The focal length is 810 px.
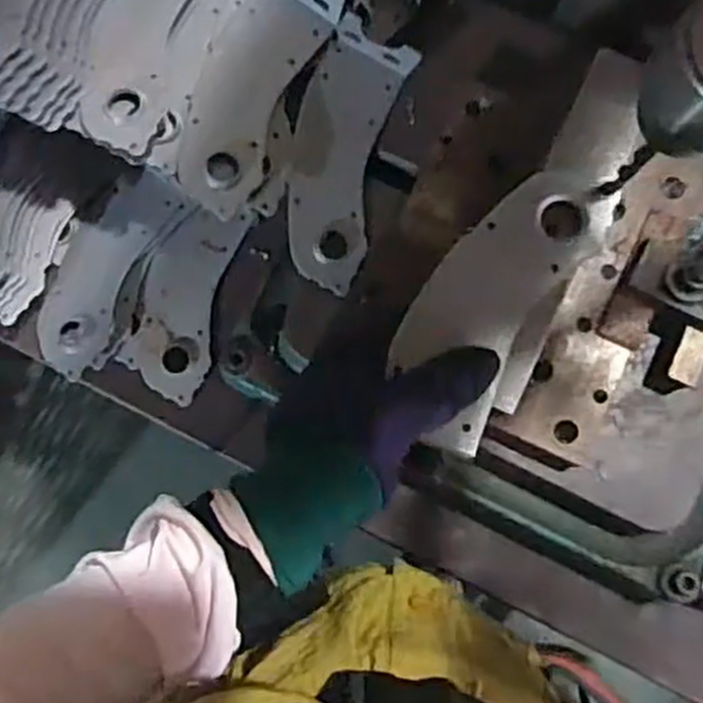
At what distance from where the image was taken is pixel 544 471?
1.826ft

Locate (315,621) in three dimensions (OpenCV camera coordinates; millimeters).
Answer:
(-21, 144, 443)

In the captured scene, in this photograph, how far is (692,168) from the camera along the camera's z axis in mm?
563

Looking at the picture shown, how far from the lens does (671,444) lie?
0.564 meters

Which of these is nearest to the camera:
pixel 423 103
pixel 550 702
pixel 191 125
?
pixel 550 702

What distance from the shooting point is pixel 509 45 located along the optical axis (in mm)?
606

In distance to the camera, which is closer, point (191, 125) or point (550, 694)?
point (550, 694)

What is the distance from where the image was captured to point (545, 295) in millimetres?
455

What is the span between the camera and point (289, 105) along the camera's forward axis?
1.854ft

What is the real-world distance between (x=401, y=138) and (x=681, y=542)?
1.118 feet

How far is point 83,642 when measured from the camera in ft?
1.155

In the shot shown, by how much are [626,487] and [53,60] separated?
461 millimetres

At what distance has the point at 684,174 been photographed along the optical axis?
0.562 meters

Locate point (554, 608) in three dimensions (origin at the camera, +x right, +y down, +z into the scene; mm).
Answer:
(145, 185, 614)

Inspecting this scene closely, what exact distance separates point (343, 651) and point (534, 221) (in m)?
0.250

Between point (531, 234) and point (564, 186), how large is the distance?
33mm

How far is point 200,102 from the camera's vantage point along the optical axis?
20.97 inches

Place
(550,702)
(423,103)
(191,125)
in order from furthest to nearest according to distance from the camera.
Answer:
(423,103) → (191,125) → (550,702)

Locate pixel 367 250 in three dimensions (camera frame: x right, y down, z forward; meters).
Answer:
(0.009, -0.072, 0.570)

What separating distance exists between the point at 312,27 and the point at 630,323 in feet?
0.971

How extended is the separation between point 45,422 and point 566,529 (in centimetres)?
96.3

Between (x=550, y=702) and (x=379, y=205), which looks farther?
(x=379, y=205)

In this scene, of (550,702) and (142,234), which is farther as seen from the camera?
(142,234)
